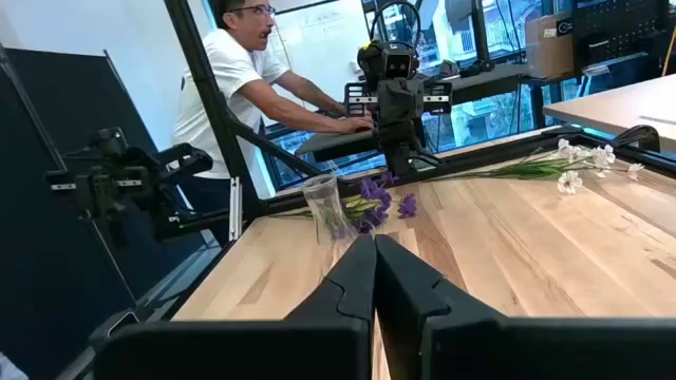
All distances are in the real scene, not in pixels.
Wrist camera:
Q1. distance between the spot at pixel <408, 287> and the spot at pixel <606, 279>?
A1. 14.5 inches

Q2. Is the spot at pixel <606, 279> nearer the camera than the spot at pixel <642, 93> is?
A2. yes

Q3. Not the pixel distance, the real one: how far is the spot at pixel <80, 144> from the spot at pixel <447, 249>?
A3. 95.8 inches

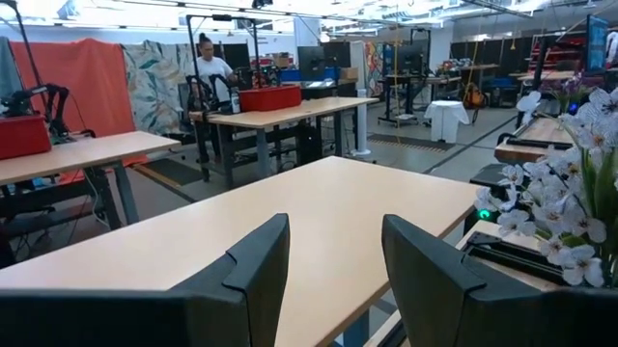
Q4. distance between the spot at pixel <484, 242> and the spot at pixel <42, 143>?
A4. 96.8 inches

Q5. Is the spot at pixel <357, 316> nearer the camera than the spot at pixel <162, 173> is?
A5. yes

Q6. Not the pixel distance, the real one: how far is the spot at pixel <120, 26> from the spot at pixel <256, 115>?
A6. 130.3 inches

